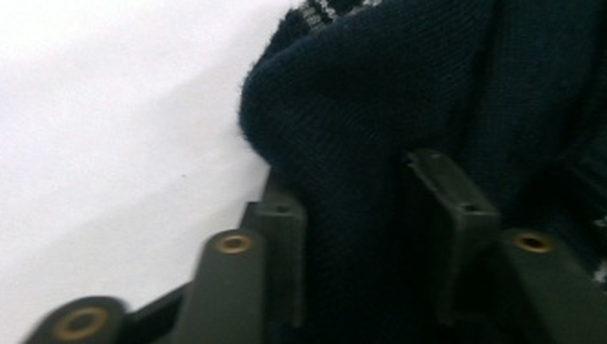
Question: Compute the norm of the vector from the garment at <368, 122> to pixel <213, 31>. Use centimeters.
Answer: Estimated: 7.0 cm.

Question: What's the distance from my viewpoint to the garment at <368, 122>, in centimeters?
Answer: Looks like 8.9 cm.

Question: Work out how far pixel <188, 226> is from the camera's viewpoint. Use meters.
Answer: Looks like 0.107 m.

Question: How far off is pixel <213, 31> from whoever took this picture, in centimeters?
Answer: Maybe 13.0 cm.

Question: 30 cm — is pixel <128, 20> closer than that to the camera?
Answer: Yep

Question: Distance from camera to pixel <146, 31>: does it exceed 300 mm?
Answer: Nope

